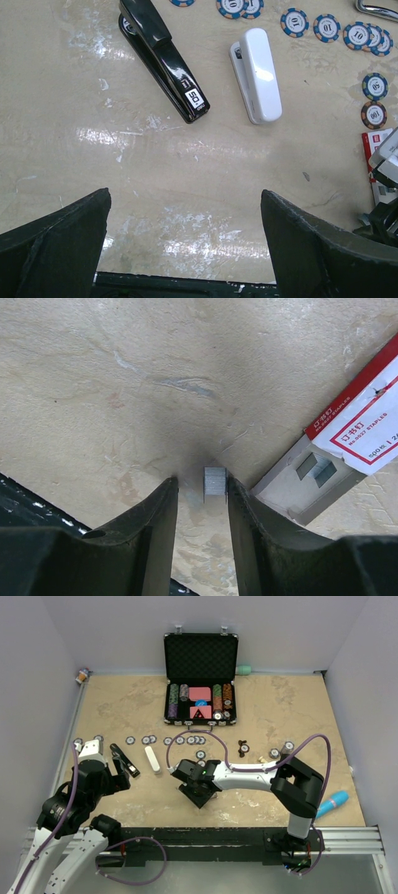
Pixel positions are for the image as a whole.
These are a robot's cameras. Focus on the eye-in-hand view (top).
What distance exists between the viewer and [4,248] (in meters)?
0.069

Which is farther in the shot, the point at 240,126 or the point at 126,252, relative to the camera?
the point at 240,126

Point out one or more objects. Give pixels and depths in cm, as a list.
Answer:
- white oblong block (259, 74): 29.4 cm

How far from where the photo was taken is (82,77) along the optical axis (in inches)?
12.08

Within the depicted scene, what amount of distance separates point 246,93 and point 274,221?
0.776 ft

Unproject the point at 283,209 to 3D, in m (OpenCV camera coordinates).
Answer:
(0.035, 0.025, 0.110)

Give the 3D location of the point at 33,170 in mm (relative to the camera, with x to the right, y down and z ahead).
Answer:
(-182, 24, 293)

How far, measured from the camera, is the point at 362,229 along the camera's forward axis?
0.324 meters

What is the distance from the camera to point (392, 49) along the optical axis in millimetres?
381

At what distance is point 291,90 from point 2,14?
1.156 ft

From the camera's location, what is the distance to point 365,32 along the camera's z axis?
1.204 ft

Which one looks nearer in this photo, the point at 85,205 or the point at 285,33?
the point at 85,205

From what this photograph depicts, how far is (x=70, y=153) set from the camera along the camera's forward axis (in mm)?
300

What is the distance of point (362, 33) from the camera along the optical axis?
1.204ft

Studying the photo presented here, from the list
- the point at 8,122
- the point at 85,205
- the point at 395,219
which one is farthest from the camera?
the point at 8,122

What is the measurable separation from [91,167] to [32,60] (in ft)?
0.446

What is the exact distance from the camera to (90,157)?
0.996 feet

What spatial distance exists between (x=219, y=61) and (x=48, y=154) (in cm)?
22.9
